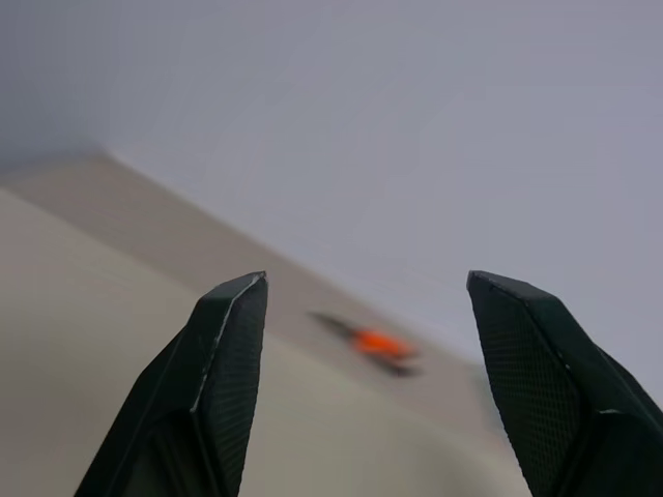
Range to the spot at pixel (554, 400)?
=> roughly 63 millimeters
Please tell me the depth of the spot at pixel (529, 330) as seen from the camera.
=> roughly 71 millimeters
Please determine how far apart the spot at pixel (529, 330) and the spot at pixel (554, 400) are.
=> roughly 12 millimeters
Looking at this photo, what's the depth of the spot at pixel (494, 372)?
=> roughly 87 millimeters
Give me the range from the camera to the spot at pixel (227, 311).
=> roughly 73 millimeters
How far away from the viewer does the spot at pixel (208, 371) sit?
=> roughly 62 millimeters
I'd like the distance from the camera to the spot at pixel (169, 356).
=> roughly 65 millimeters
